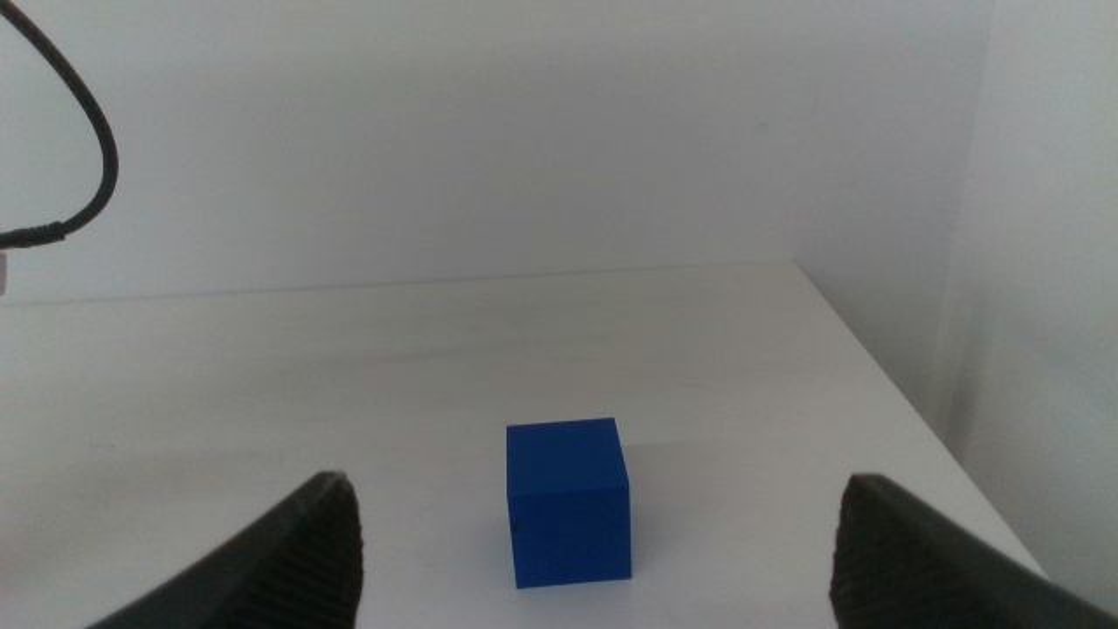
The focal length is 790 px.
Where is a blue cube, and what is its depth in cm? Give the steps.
Pixel: (568, 479)
Edge pixels: (562, 421), (575, 581)
Span in the image = √((575 - 562)² + (581 - 421)²) = 161 px
Physical span ≈ 6.8 cm
Depth = focal length · physical span / span in the image = 790 · 6.8 / 161 = 33.4 cm
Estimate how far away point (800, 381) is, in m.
0.48
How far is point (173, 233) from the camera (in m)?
0.65
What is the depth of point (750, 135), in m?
0.61
